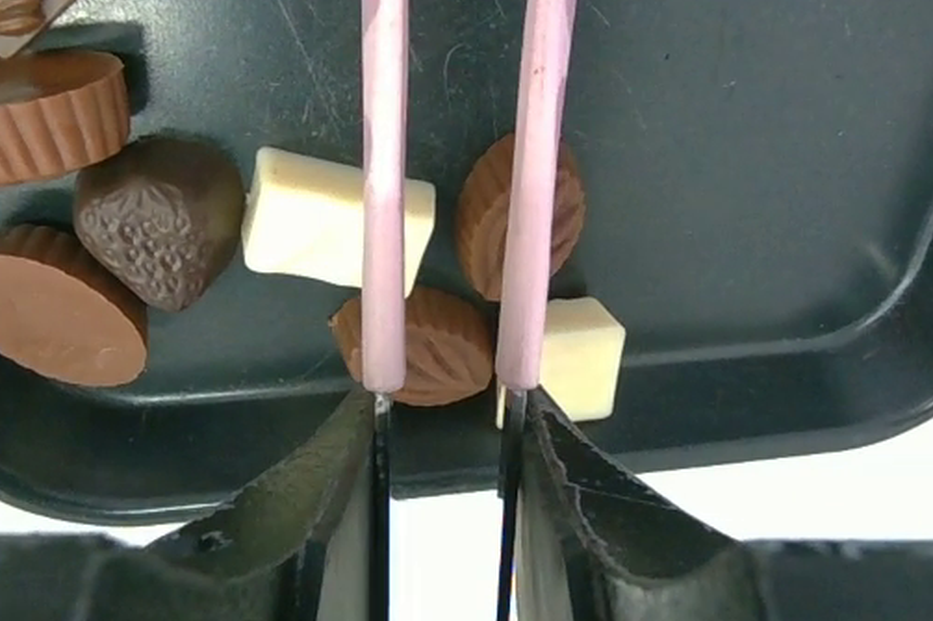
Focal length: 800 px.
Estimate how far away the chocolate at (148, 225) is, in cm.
14.7
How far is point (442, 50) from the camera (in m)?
0.15
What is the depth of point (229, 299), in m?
0.17
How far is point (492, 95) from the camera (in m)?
0.16
